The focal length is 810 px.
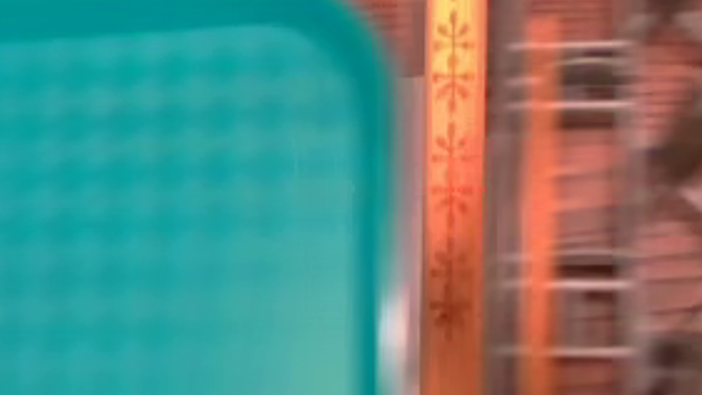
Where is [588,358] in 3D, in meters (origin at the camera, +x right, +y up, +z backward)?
(0.070, -0.047, -0.231)

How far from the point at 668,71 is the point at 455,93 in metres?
0.174

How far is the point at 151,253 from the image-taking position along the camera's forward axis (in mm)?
273

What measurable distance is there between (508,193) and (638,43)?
0.065 metres

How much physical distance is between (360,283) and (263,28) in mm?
93

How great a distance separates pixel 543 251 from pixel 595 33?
7.1 cm

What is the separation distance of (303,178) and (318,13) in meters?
0.053

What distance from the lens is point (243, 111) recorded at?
0.274 m

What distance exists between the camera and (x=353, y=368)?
249 mm

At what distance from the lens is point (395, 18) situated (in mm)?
270

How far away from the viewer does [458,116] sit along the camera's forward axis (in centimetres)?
9.3

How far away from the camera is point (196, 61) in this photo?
0.282 meters

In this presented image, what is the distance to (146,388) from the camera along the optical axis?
0.869ft

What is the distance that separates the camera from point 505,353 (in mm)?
225

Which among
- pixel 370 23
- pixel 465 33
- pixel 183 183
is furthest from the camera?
pixel 183 183

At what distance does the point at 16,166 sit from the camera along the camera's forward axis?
29.1cm

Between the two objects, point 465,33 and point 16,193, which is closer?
point 465,33

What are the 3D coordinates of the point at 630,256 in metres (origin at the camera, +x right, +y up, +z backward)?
(0.078, -0.016, -0.218)

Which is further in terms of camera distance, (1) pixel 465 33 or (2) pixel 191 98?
(2) pixel 191 98

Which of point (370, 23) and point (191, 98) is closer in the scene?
point (370, 23)

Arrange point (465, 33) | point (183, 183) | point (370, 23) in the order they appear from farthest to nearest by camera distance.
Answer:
point (183, 183), point (370, 23), point (465, 33)

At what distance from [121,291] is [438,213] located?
0.654 ft

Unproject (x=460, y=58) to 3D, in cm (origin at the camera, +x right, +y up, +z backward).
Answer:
(1.3, 1.6, -9.3)
